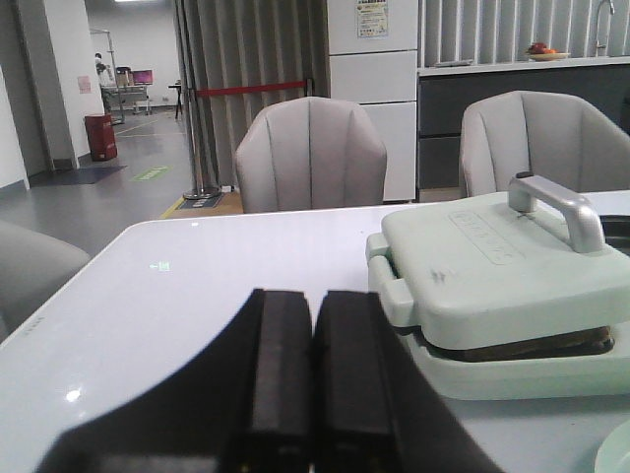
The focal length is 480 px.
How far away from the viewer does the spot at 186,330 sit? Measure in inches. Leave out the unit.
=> 21.1
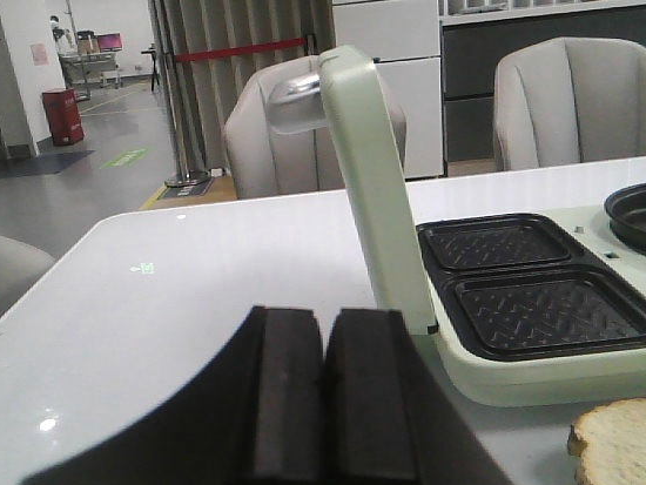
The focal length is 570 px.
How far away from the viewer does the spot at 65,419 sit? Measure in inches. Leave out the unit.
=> 17.7
